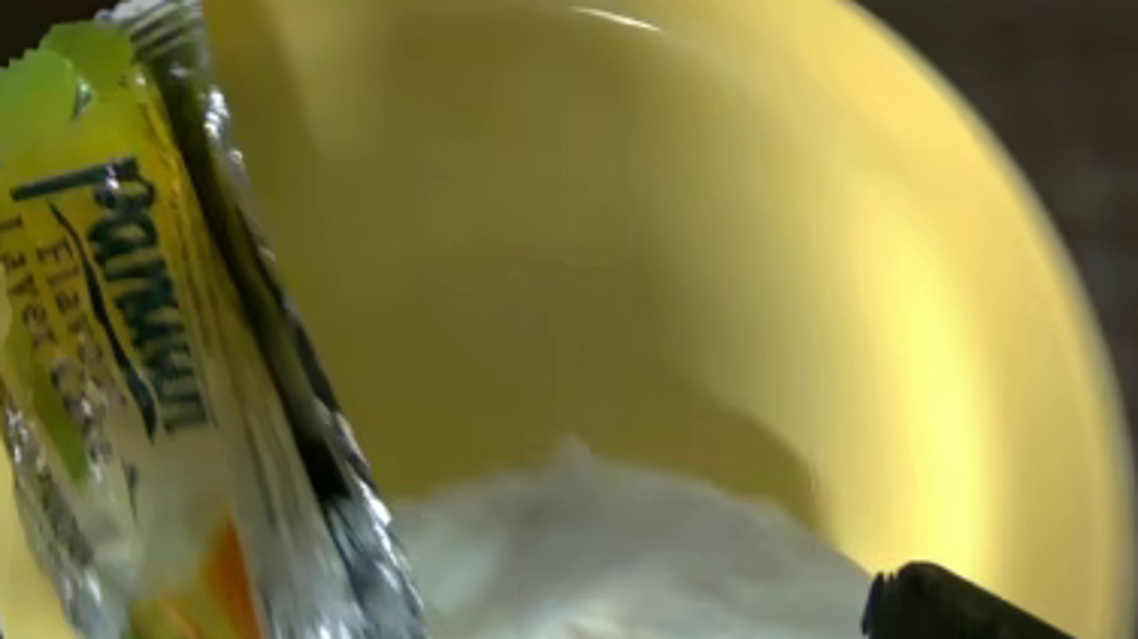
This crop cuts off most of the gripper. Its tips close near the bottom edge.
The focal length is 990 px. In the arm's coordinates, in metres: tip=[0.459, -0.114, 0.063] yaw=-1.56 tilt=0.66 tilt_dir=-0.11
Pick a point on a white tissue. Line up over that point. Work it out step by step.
White tissue: at (634, 592)
Spot straight below the gripper: (393, 579)
Gap right in the image ~ 0.033 m
Gap up in the image ~ -0.001 m
Image right, in the arm's axes = (cos(yaw), sin(yaw)) = (cos(-1.56), sin(-1.56)) = (0.011, -1.000)
Image up, in the arm's axes = (-sin(yaw), cos(yaw)) = (1.000, 0.011)
Move = gap right * image right + gap up * image up = 0.033 * (0.011, -1.000) + (-0.001) * (1.000, 0.011) = (-0.001, -0.033) m
Target = tip + move = (0.459, -0.114) + (-0.001, -0.033) = (0.458, -0.147) m
Distance to move = sqrt((-0.001)**2 + (-0.033)**2) = 0.033 m
Lined up already (within 0.02 m)? 0.033 >= 0.02, so no
